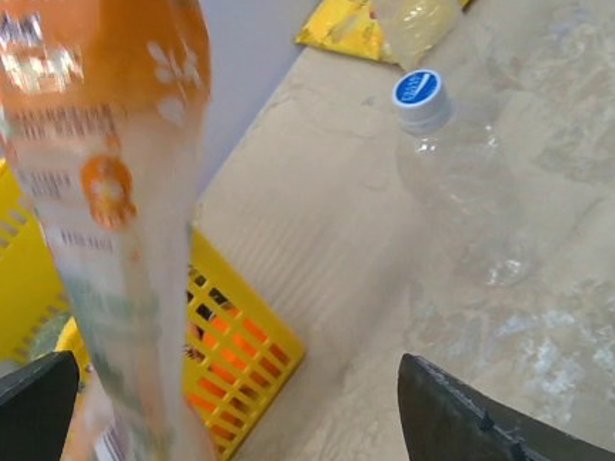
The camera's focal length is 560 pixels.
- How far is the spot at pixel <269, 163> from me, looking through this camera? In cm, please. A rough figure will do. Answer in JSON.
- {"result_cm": 72}
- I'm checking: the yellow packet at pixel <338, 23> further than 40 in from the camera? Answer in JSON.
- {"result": false}
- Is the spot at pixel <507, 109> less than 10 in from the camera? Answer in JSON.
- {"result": false}
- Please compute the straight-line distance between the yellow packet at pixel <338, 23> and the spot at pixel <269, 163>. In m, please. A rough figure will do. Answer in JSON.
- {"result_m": 0.22}
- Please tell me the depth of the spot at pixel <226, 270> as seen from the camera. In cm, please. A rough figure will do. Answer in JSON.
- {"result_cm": 41}
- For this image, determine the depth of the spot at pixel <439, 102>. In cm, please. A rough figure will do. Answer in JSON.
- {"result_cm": 33}
